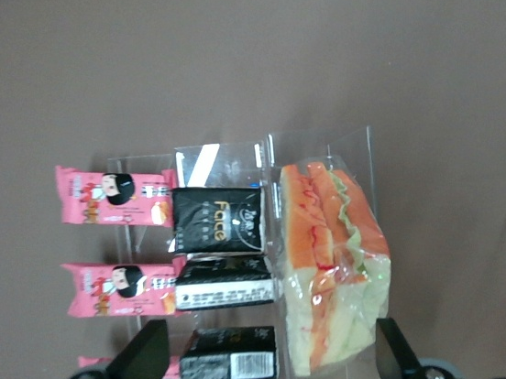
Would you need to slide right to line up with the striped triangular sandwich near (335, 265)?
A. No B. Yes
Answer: B
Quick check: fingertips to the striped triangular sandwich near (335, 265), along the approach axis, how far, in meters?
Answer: 0.007 m.
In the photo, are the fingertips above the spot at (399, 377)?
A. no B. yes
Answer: B
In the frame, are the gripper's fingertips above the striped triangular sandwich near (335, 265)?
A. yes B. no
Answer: B
